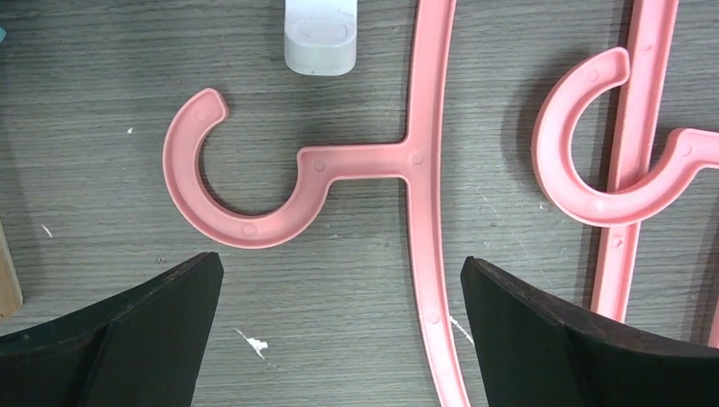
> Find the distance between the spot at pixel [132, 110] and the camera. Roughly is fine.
roughly 19 centimetres
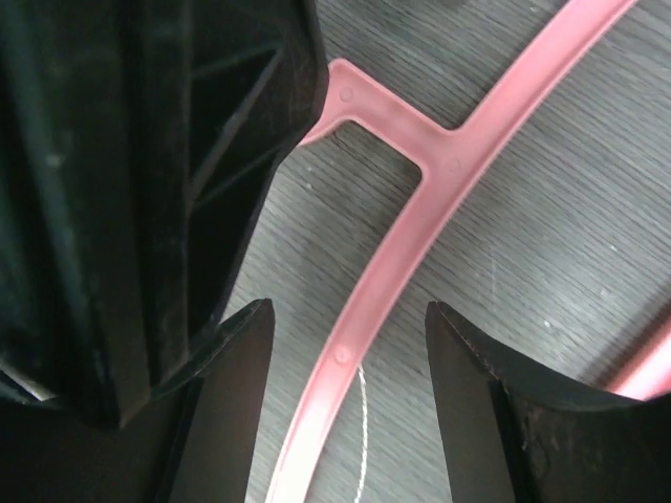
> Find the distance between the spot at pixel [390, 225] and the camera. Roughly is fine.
roughly 17 centimetres
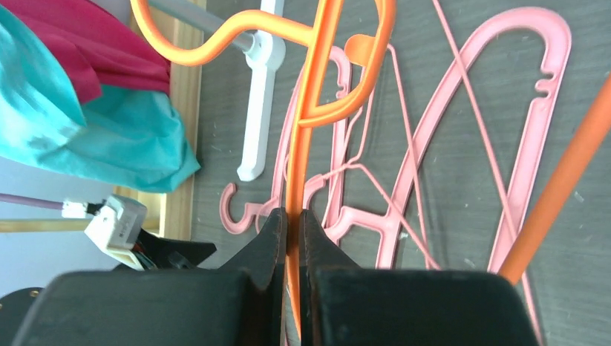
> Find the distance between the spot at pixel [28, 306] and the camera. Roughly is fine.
roughly 23 centimetres
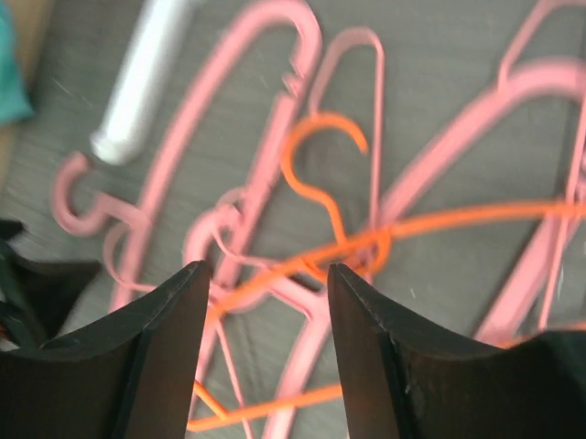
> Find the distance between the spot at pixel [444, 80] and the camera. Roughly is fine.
roughly 28 centimetres
